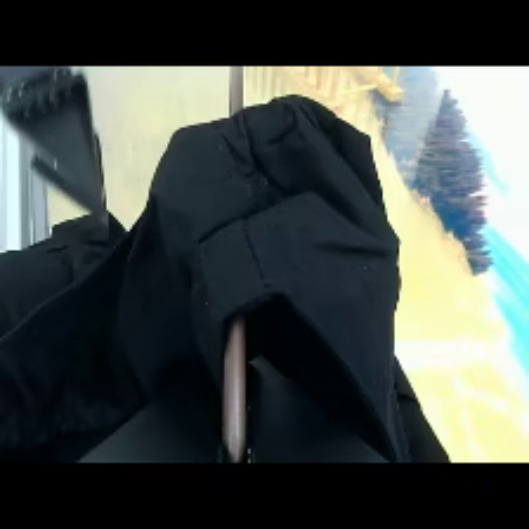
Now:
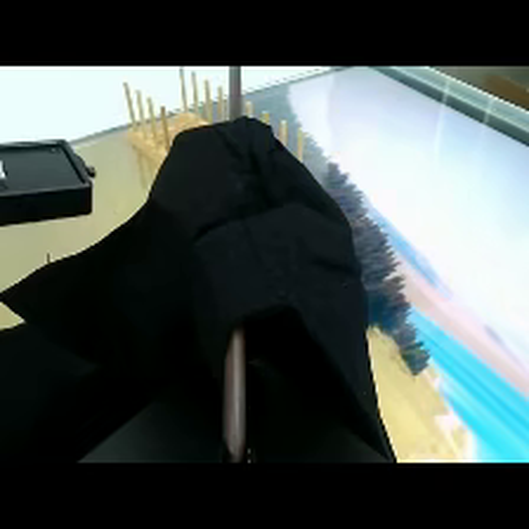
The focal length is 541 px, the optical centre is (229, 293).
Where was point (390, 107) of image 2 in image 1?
out of view
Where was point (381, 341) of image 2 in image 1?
[452, 244]
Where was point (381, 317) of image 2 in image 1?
[457, 226]
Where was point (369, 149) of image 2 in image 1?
out of view
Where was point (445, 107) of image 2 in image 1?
out of view
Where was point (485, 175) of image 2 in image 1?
out of view
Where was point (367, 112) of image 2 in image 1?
out of view
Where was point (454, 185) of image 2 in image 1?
out of view
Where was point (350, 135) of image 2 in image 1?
out of view
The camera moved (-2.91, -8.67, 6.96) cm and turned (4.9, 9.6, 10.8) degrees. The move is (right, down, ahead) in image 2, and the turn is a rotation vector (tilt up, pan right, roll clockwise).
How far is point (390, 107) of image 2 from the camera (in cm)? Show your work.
Same point in image 1: out of view, so can't triangulate
Depth ≈ 99.1 cm
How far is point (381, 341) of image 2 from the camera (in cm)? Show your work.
Same point in image 1: (452, 244)
Lens distortion: small
Corrected for the turn = (452, 244) rotated by (-4.9, -9.6, -10.8) degrees = (343, 261)
Disparity in y = 261 − 341 = -80 px
Pixels from centre = 261 − 293 = -32 px
Depth = (focal length × move down − pixels from centre × move ahead) ÷ disparity = (541 × (-8.67) − (-32) × 6.96) ÷ (-80) = (-4690.47 − (-222.72)) ÷ (-80) = -4467.75 ÷ (-80) = 55.8 cm
